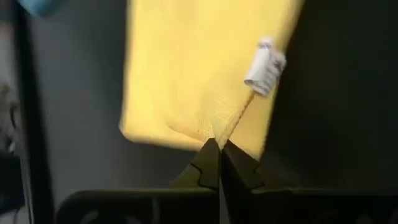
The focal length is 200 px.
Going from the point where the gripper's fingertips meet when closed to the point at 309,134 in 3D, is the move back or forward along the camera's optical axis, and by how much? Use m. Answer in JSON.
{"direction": "forward", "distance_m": 0.064}

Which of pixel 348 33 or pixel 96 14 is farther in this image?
pixel 96 14

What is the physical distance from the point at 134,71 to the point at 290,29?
17.4cm

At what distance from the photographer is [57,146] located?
33.5cm

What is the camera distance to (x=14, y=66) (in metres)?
0.37

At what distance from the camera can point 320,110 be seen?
17.0cm

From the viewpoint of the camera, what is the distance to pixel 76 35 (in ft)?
1.05

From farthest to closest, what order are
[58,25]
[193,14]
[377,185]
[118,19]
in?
[58,25] → [118,19] → [193,14] → [377,185]

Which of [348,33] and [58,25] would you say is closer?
[348,33]

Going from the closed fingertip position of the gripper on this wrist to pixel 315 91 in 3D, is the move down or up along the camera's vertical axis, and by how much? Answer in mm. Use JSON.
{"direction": "up", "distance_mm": 39}

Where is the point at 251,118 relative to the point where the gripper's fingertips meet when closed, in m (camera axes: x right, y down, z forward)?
(0.027, -0.016, 0.041)

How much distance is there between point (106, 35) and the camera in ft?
0.95

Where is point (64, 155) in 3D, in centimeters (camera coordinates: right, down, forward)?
(-22.0, 6.7, 32.4)

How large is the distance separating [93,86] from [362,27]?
0.32 m

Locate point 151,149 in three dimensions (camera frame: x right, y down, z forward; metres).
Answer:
(-0.060, 0.044, 0.247)

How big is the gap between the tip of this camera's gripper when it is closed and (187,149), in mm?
120

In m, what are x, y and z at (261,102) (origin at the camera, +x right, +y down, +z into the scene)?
(0.045, -0.008, 0.149)

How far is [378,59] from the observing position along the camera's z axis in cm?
15.4

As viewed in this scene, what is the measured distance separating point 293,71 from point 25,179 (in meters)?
0.44

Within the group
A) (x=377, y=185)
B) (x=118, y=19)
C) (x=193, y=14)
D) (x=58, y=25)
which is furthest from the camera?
(x=58, y=25)

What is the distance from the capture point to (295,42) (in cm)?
18.1

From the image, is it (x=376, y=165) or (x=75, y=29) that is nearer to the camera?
(x=376, y=165)

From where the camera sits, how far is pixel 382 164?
0.15 metres

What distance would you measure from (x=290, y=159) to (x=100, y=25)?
1.018 feet

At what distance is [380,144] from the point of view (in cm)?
15.3

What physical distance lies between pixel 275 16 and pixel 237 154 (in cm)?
13.2

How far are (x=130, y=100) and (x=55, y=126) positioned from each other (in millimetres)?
191
